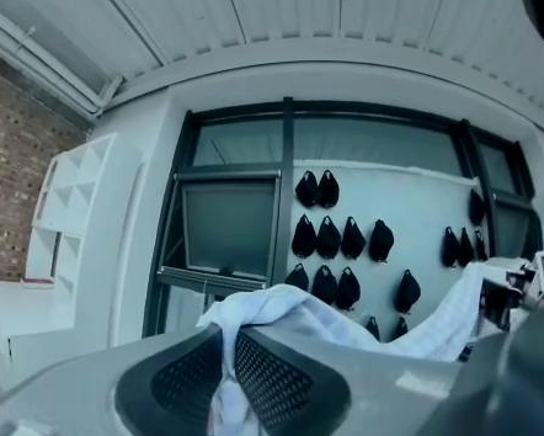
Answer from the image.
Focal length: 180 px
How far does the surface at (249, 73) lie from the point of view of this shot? 4.2 ft.
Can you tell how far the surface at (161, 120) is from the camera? 4.1 ft.
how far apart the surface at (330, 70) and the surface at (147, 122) 5.0 ft.
